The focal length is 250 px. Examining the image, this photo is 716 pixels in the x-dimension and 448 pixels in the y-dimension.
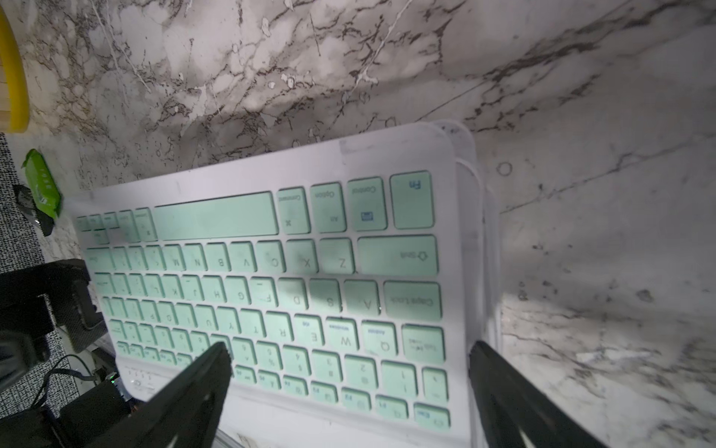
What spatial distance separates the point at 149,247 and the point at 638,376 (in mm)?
239

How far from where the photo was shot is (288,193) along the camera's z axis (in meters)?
0.103

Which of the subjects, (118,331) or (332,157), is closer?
(332,157)

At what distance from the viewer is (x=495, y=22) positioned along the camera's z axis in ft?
0.326

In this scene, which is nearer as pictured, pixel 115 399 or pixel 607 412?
pixel 607 412

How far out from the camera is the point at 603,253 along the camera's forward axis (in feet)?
0.323

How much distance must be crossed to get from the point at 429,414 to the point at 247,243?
102mm

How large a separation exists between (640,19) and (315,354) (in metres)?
0.168

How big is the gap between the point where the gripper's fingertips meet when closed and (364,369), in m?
0.017

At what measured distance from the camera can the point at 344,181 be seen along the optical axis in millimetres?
94

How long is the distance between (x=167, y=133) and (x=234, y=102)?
85 mm

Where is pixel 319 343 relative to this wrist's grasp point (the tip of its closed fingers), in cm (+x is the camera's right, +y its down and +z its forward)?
(-1.5, 0.2, 2.0)

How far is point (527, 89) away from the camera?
0.325 ft

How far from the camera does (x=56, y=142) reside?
1.046 feet

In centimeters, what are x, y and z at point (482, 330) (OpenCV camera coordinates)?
(4.9, 3.9, 9.3)

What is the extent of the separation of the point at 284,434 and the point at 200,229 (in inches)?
4.44

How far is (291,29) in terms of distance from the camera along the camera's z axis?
5.50 inches

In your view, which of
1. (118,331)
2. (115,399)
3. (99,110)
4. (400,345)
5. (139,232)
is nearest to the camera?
(400,345)

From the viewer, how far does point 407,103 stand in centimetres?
12.0

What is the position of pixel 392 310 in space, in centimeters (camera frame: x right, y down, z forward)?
(1.6, 3.3, 9.7)

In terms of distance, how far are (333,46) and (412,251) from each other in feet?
0.353

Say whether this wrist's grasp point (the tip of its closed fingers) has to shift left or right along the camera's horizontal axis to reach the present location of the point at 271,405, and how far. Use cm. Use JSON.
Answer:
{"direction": "left", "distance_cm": 4.3}

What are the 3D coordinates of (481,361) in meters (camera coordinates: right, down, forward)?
(0.045, 0.046, 0.086)

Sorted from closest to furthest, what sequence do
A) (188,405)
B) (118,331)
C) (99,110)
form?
(188,405)
(118,331)
(99,110)

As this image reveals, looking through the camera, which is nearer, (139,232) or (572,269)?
(572,269)

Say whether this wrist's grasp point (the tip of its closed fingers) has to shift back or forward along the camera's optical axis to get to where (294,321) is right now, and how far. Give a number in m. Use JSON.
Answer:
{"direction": "forward", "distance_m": 0.022}

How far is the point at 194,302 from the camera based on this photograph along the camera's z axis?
0.139 meters
